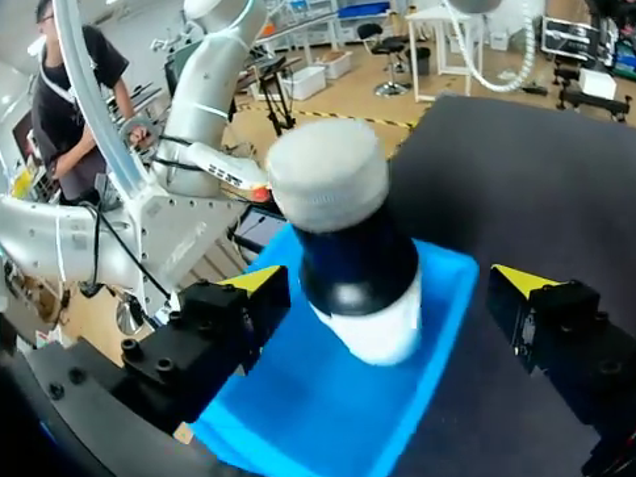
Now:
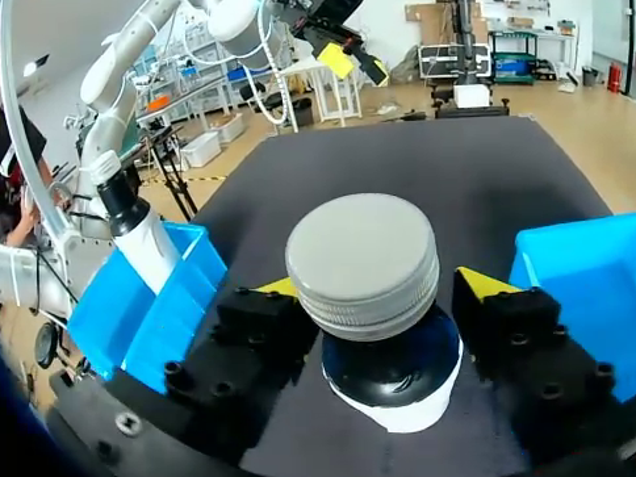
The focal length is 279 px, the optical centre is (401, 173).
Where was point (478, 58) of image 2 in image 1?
[607, 46]
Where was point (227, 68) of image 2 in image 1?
[338, 6]
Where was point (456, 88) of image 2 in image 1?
[584, 72]
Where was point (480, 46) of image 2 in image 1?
[608, 33]
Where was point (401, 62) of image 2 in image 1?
[523, 29]
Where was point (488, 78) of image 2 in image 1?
[609, 67]
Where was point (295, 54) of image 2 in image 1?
[412, 1]
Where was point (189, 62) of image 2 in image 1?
out of view
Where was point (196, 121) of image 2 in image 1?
[298, 53]
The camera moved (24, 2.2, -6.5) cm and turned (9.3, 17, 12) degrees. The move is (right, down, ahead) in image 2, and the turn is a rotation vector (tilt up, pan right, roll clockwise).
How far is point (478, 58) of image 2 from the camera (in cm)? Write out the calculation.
Same point in image 1: (607, 46)
Lens distortion: too large to triangulate
Depth by eye ≈ 330.0 cm
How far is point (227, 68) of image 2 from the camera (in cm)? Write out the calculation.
Same point in image 1: (338, 6)
Lens distortion: too large to triangulate
Depth by eye ≈ 376.1 cm
